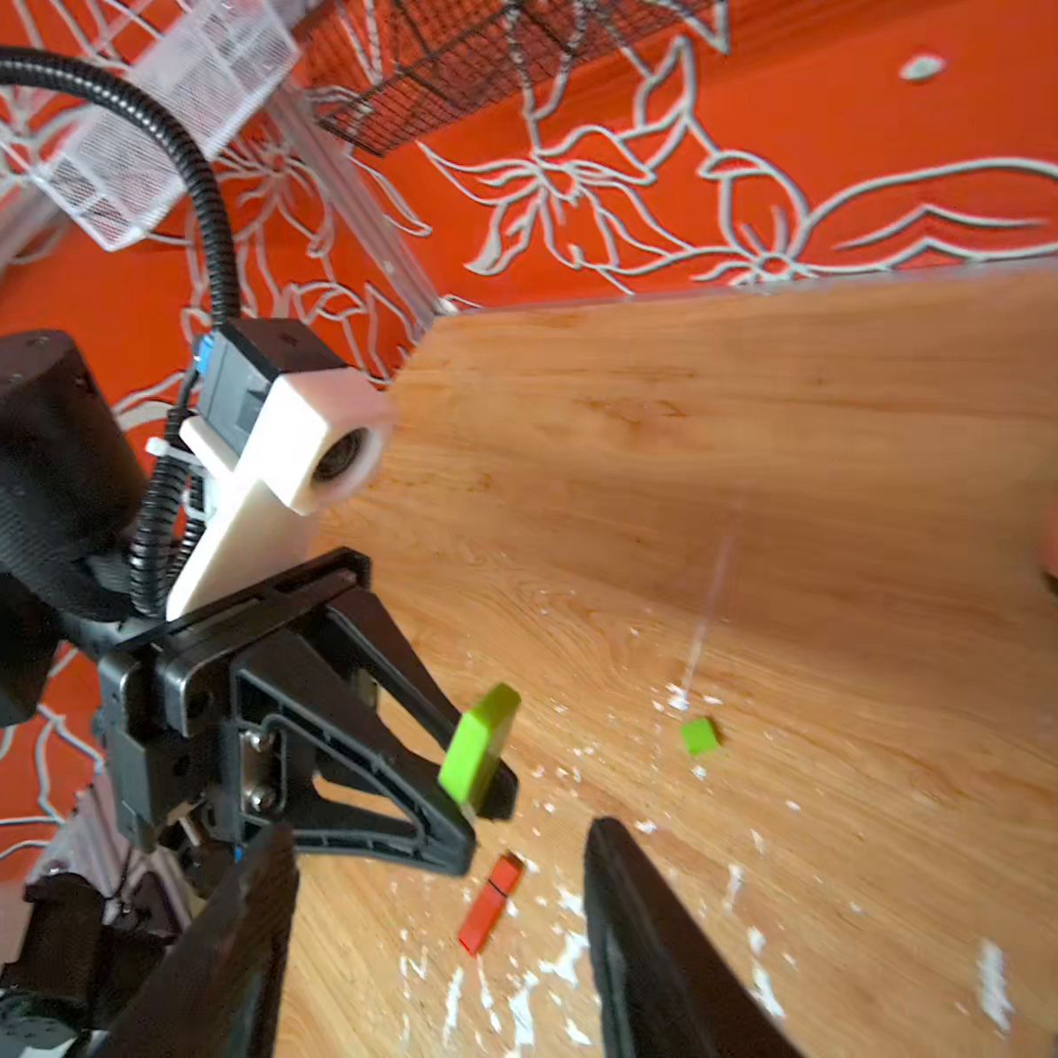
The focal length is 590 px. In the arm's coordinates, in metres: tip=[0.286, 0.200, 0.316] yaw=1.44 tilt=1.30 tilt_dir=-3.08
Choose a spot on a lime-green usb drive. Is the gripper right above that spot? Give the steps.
Lime-green usb drive: at (478, 735)
Going straight down, the gripper lands at: (810, 1050)
Offset right in the picture ≈ -0.026 m
Offset up in the picture ≈ 0.048 m
Picture right, in the arm's axes = (cos(yaw), sin(yaw)) = (cos(1.44), sin(1.44)) = (0.130, 0.991)
Picture up, in the arm's axes = (-sin(yaw), cos(yaw)) = (-0.991, 0.130)
Move = offset right × picture right + offset up × picture up = -0.026 × (0.130, 0.991) + 0.048 × (-0.991, 0.130) = (-0.051, -0.020) m
Target = tip + move = (0.286, 0.200) + (-0.051, -0.020) = (0.235, 0.180) m
Length of the move = √((-0.051)² + (-0.020)²) = 0.055 m
Lined up (within 0.02 m)? 0.055 ≥ 0.02, so no
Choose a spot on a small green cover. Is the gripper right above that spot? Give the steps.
Small green cover: at (700, 735)
Going straight down, the gripper lands at: (810, 1050)
Offset right in the picture ≈ -0.007 m
Offset up in the picture ≈ 0.138 m
Picture right, in the arm's axes = (cos(yaw), sin(yaw)) = (cos(1.44), sin(1.44)) = (0.130, 0.991)
Picture up, in the arm's axes = (-sin(yaw), cos(yaw)) = (-0.991, 0.130)
Move = offset right × picture right + offset up × picture up = -0.007 × (0.130, 0.991) + 0.138 × (-0.991, 0.130) = (-0.138, 0.011) m
Target = tip + move = (0.286, 0.200) + (-0.138, 0.011) = (0.148, 0.211) m
Length of the move = √((-0.138)² + 0.011²) = 0.138 m
Lined up (within 0.02 m)? 0.138 ≥ 0.02, so no
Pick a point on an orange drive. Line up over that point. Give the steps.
Orange drive: at (492, 902)
Going straight down, the gripper lands at: (810, 1050)
Offset right in the picture ≈ -0.160 m
Offset up in the picture ≈ 0.074 m
Picture right, in the arm's axes = (cos(yaw), sin(yaw)) = (cos(1.44), sin(1.44)) = (0.130, 0.991)
Picture up, in the arm's axes = (-sin(yaw), cos(yaw)) = (-0.991, 0.130)
Move = offset right × picture right + offset up × picture up = -0.160 × (0.130, 0.991) + 0.074 × (-0.991, 0.130) = (-0.094, -0.149) m
Target = tip + move = (0.286, 0.200) + (-0.094, -0.149) = (0.192, 0.051) m
Length of the move = √((-0.094)² + (-0.149)²) = 0.176 m
Already lined up (within 0.02 m)? 0.176 ≥ 0.02, so no
